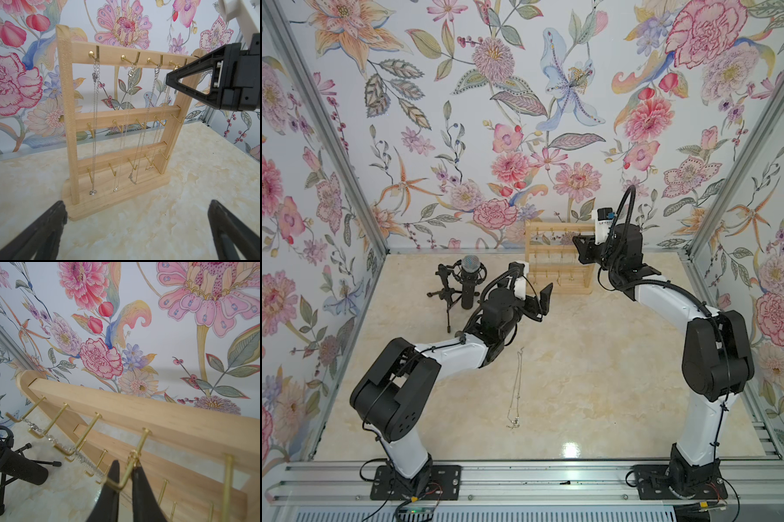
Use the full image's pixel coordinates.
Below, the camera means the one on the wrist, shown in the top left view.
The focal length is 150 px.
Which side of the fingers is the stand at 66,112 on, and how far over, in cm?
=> left 8.9
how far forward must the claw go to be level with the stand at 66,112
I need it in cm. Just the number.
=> 10.8
